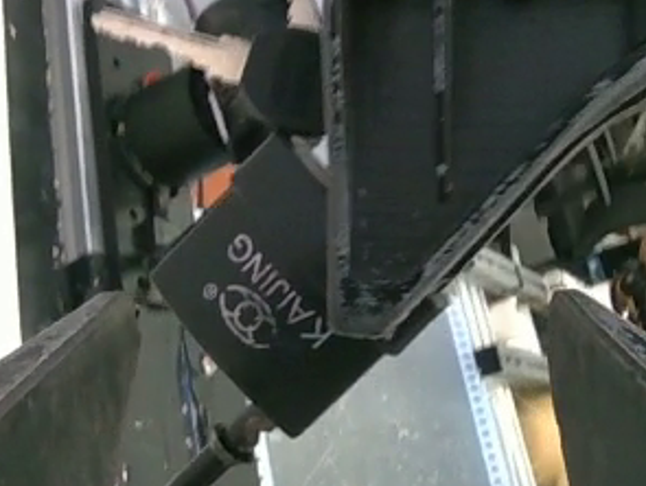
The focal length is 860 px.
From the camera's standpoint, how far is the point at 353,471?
1.959ft

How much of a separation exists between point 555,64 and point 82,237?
0.343m

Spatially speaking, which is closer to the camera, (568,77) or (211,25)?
(568,77)

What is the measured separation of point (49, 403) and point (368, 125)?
0.092m

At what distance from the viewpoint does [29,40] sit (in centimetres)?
48.6

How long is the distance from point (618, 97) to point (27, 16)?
41.3 cm

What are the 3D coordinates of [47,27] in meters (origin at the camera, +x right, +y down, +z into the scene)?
(-0.163, -0.128, 0.502)

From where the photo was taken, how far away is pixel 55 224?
46.5cm

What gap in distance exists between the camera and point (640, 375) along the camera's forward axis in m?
0.099

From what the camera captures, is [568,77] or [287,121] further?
[287,121]

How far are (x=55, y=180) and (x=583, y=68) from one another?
1.200ft

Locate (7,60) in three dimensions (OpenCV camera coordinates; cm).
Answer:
(-17.0, -9.9, 46.1)

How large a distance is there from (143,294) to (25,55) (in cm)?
15.0

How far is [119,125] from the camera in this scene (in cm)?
49.3

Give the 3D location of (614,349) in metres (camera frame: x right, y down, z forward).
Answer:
(0.037, 0.013, 0.109)

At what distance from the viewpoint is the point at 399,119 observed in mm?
173

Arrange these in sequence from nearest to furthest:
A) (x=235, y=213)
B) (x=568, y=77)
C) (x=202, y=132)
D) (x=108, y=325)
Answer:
(x=108, y=325)
(x=568, y=77)
(x=235, y=213)
(x=202, y=132)

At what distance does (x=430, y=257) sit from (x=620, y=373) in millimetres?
72

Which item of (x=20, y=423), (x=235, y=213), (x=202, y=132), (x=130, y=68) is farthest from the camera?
(x=130, y=68)

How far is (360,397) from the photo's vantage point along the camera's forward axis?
0.639 m

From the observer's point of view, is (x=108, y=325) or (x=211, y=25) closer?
(x=108, y=325)

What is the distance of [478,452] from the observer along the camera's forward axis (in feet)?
2.579

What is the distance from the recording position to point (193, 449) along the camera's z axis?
1.538ft
